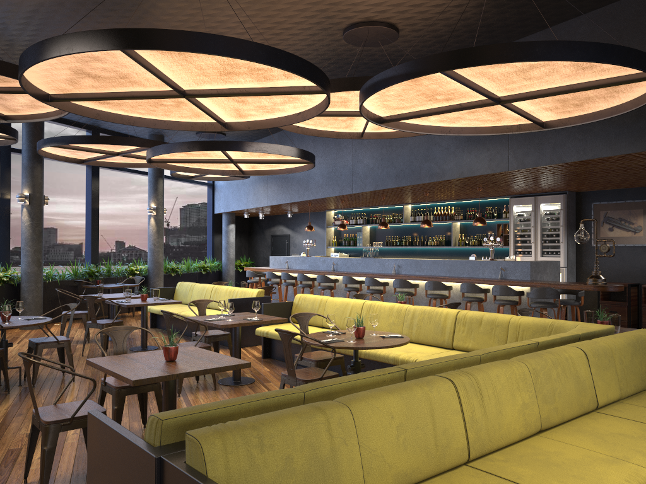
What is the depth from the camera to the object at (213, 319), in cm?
654.8
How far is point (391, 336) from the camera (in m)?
5.32
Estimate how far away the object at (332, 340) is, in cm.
507.5
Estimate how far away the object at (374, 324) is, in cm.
544.8
